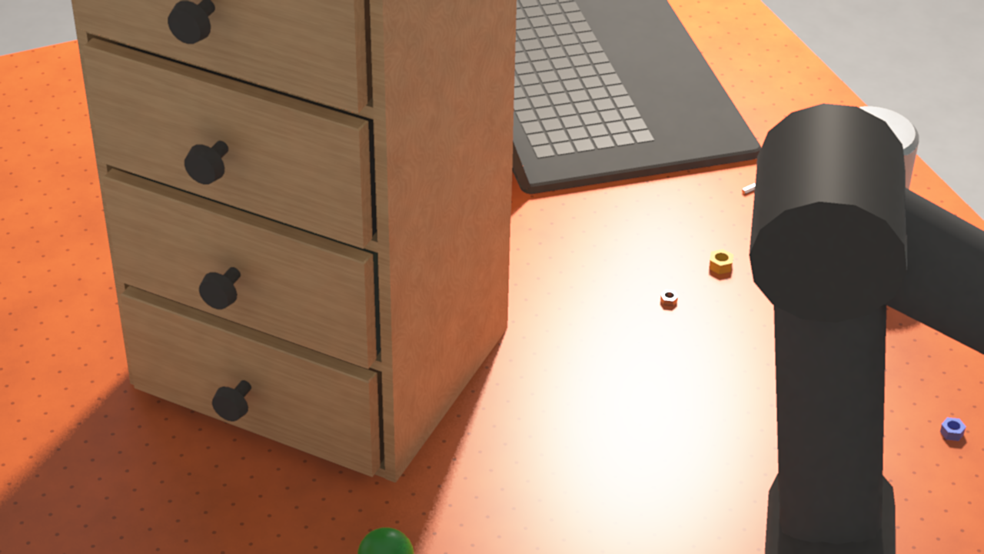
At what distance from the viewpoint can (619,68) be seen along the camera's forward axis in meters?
1.777

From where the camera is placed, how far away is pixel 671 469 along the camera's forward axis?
138.8cm

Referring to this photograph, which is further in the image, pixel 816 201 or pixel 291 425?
pixel 291 425

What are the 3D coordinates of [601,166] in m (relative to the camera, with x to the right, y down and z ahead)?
(0.099, -0.099, 1.656)

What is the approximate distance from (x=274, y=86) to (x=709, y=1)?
0.827 meters

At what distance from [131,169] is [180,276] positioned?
0.091 meters

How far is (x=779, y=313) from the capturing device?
3.208 ft

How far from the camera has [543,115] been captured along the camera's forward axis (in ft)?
5.623

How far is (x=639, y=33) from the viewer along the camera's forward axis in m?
1.824

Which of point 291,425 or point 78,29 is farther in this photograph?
point 291,425

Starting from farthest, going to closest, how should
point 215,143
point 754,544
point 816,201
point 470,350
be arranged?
point 470,350, point 754,544, point 215,143, point 816,201

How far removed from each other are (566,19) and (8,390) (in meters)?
0.696

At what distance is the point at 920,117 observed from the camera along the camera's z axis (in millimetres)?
3007

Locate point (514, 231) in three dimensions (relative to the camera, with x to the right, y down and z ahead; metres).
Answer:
(0.020, -0.039, 1.602)

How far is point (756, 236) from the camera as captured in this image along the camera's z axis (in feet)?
2.992

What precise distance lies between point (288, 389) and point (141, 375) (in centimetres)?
14.1

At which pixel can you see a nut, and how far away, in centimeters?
(669, 295), 153.7 centimeters

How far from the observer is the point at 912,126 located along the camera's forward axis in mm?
1542
